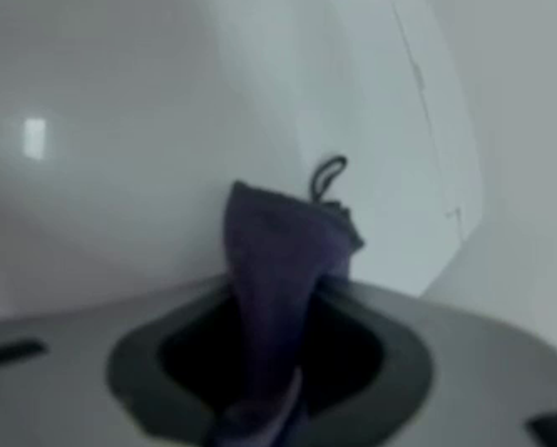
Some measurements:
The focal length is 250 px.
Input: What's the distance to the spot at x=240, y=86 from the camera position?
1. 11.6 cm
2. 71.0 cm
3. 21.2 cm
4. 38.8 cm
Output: 1
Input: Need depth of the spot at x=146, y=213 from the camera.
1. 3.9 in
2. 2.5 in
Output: 1
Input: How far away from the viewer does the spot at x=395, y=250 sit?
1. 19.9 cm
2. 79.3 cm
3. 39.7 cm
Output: 1
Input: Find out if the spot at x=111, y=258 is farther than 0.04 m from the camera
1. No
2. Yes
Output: 2
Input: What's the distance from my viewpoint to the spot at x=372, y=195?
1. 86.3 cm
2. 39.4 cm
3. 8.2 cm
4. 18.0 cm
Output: 4
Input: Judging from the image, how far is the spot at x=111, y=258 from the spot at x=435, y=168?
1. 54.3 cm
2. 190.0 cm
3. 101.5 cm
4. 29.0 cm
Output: 4
